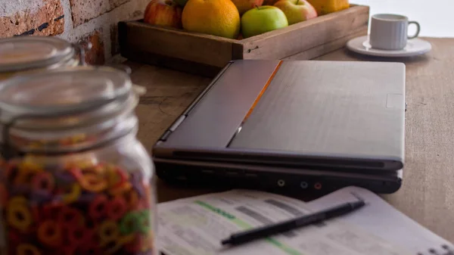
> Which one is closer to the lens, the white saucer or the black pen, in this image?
The black pen.
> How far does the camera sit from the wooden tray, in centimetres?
112.3 centimetres.
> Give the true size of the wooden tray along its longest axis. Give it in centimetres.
34.7 centimetres.
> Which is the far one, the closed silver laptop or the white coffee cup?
The white coffee cup.
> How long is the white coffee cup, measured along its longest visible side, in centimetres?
7.7 centimetres.
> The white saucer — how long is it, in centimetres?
12.7 centimetres.
